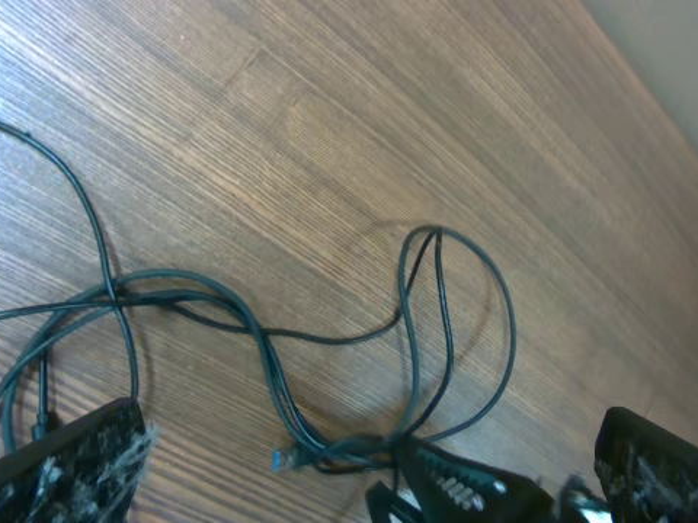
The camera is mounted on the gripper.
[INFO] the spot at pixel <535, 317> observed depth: 39.5cm
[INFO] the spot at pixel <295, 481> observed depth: 29.5cm
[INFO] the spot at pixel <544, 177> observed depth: 41.3cm
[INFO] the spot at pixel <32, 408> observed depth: 24.2cm
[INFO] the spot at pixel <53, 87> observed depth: 25.7cm
